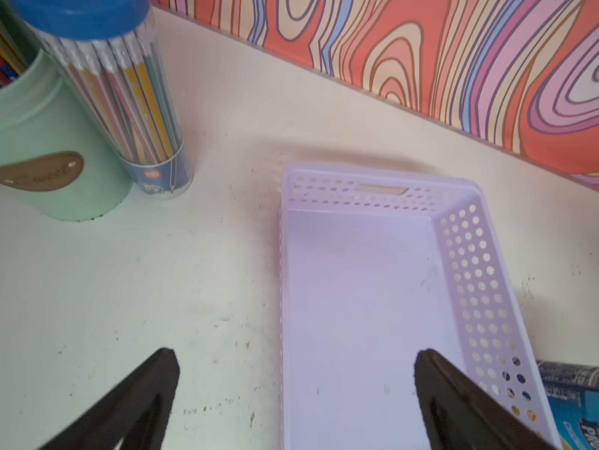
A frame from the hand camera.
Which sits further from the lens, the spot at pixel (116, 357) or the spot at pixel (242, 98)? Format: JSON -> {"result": "spot at pixel (242, 98)"}
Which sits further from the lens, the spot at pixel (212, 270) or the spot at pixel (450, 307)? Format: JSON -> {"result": "spot at pixel (450, 307)"}
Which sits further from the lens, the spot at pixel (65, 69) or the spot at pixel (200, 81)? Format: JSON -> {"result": "spot at pixel (200, 81)"}
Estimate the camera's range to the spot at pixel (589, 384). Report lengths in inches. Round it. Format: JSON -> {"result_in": 10}
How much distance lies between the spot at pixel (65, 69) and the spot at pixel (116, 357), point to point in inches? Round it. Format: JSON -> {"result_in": 9}
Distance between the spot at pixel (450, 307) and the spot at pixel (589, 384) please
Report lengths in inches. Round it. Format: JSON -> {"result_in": 5}
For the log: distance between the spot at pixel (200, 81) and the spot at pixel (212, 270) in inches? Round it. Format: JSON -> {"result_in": 10}
